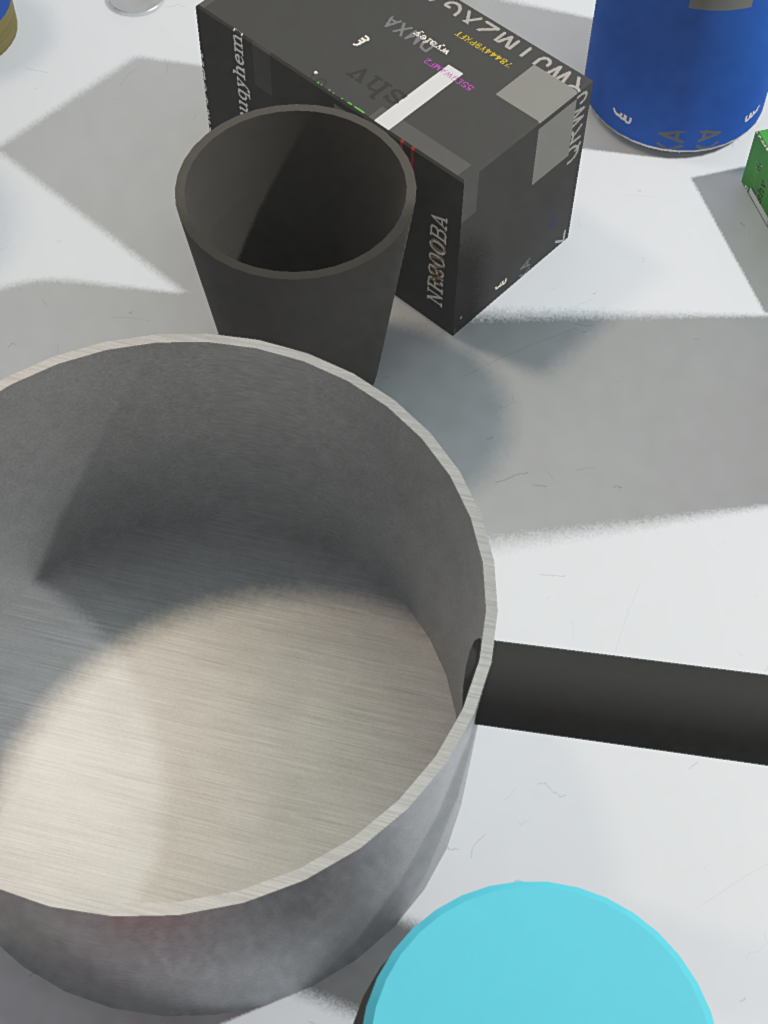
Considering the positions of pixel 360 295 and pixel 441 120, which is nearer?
pixel 360 295

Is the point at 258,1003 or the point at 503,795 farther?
the point at 503,795

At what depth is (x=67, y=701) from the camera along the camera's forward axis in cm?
47.5

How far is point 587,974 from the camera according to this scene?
0.306 metres

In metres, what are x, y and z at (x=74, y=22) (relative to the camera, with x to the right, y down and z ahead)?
(-0.132, -0.209, 0.652)

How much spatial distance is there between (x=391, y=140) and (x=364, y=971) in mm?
256

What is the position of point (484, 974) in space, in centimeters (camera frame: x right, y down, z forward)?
(2.0, 9.3, 30.6)

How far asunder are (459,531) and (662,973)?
0.147 metres

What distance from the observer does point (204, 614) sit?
0.492 metres

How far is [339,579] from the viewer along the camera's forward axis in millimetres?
500

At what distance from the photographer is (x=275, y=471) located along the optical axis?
483 millimetres

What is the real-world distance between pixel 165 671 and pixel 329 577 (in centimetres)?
6.1

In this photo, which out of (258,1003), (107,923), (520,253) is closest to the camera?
(107,923)

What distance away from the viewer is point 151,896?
44.2 cm

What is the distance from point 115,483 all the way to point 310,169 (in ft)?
0.413

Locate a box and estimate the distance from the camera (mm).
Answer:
(441, 109), 512 mm

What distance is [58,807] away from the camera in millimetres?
456

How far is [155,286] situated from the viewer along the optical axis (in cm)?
57.2
